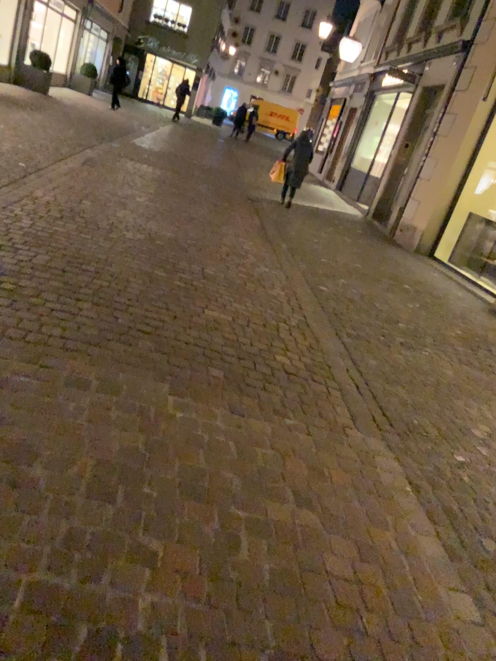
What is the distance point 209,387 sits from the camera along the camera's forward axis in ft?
9.23

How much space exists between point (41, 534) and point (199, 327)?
2003 mm

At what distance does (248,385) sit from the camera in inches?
118

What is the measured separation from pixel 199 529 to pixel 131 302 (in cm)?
193

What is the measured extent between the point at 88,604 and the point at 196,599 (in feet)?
1.02

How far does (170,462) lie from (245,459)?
0.35 m

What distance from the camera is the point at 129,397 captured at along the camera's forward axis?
8.00ft

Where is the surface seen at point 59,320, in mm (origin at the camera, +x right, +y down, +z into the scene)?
(-995, -17, 2926)

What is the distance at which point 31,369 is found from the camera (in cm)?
240

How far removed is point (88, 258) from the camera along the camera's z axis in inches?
157

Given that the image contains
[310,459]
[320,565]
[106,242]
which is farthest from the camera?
[106,242]

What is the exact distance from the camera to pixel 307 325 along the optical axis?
4.33 m

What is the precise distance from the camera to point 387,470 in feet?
8.74

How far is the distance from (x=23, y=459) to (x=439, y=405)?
2688 millimetres

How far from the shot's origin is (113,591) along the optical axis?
4.95 feet

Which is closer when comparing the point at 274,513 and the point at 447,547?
the point at 274,513

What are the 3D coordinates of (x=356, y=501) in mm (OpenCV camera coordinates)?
(460, 748, 2326)

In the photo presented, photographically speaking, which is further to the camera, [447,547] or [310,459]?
[310,459]

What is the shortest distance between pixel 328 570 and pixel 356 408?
4.74 ft

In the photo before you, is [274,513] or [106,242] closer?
[274,513]

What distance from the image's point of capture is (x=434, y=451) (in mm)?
2998

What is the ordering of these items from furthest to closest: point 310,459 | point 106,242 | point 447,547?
1. point 106,242
2. point 310,459
3. point 447,547

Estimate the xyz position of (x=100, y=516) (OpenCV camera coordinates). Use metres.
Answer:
(-0.46, 0.61, 1.75)
